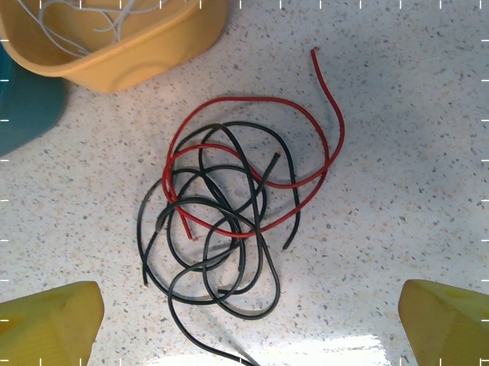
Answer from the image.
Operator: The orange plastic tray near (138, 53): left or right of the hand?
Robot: I'd say left.
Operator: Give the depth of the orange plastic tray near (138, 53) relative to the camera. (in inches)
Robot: Roughly 7.9 inches from the viewpoint.
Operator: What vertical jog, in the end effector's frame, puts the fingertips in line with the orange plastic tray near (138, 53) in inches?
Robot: Jog 2.5 inches up.
